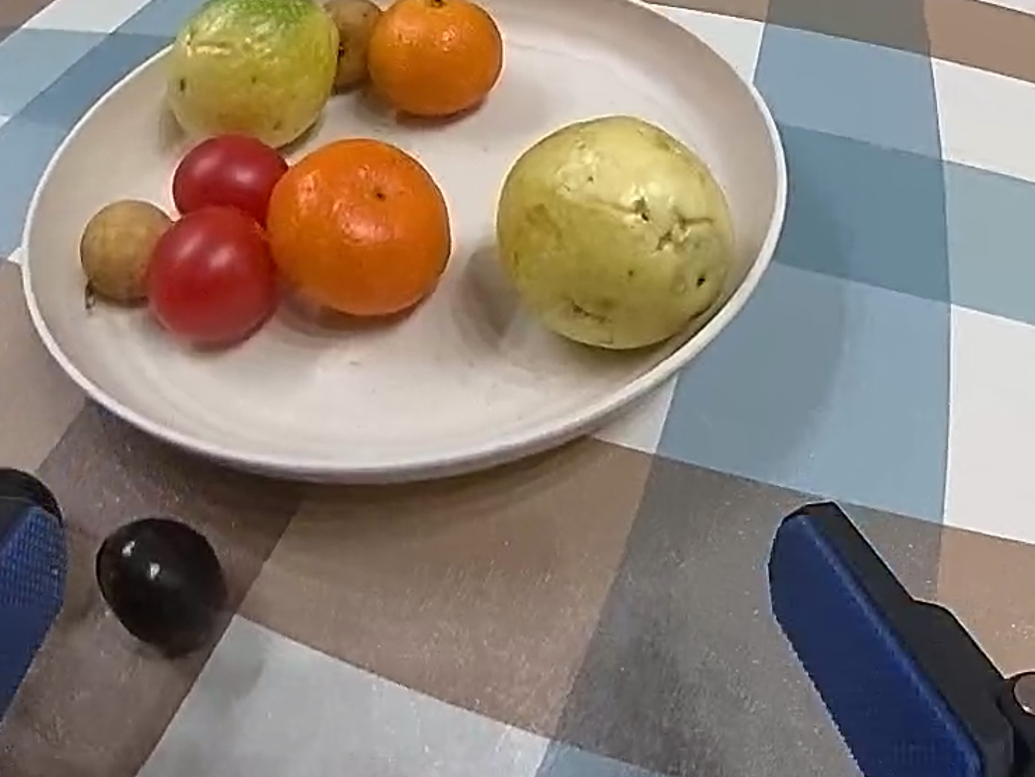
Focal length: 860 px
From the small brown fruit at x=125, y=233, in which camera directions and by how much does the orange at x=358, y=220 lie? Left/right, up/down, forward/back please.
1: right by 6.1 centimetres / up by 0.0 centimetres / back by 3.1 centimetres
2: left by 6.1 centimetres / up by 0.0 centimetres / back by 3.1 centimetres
1
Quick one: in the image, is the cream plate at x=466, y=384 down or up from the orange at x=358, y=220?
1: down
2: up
1
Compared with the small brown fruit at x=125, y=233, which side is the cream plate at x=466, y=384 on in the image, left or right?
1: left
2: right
2
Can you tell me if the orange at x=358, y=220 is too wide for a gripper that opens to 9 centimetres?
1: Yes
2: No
2
